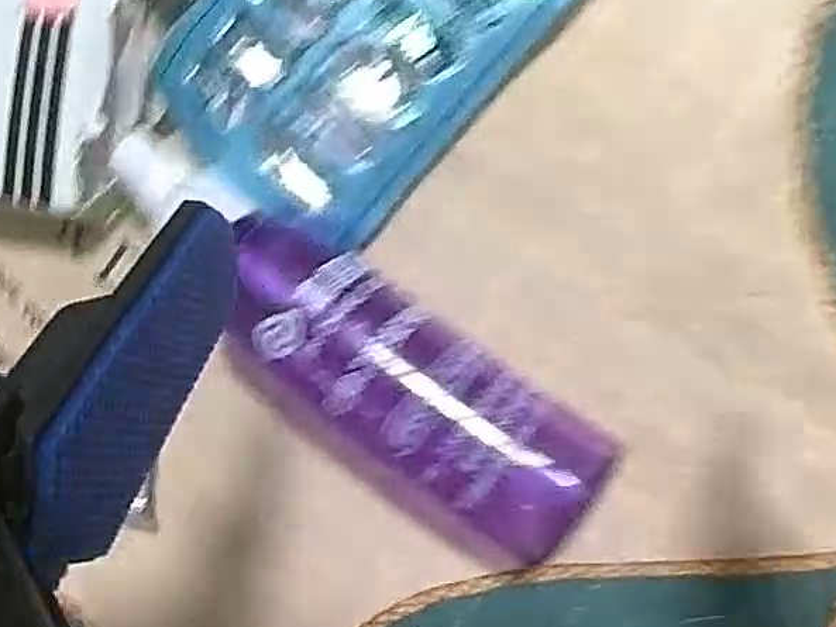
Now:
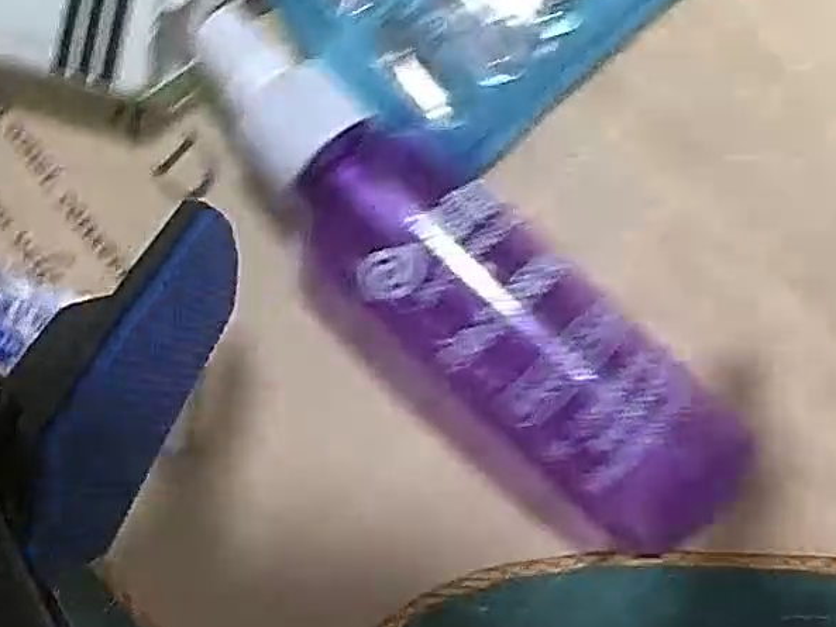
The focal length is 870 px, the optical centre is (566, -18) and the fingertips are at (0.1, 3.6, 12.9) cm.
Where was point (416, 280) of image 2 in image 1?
[299, 338]
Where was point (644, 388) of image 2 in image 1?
[502, 413]
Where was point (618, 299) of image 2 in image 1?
[477, 340]
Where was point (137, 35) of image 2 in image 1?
[65, 162]
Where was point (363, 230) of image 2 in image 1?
[258, 303]
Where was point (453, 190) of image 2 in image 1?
[326, 262]
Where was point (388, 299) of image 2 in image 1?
[281, 357]
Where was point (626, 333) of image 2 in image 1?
[484, 366]
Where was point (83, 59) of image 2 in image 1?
[25, 187]
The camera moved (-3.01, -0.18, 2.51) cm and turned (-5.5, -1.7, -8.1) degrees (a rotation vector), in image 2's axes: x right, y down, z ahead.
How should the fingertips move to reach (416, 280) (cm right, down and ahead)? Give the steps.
Match in image 1: (299, 338)
Lens distortion: too large to triangulate
Estimated depth: about 13.0 cm
Right of the camera: about -2.4 cm
Down from the camera: about 4.7 cm
From the fingertips = (right, down, depth) - fingertips = (-2.4, 4.7, 13.0) - (0.1, 3.6, 12.9) = (-2.5, 1.1, 0.1) cm
Is that point where the fingertips would close? maybe
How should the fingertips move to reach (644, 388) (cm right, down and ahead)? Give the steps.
Match in image 1: (502, 413)
Lens distortion: too large to triangulate
Estimated depth: about 12.6 cm
Right of the camera: about 1.2 cm
Down from the camera: about 6.4 cm
From the fingertips = (right, down, depth) - fingertips = (1.2, 6.4, 12.6) - (0.1, 3.6, 12.9) = (1.1, 2.8, -0.3) cm
Is that point where the fingertips would close? no
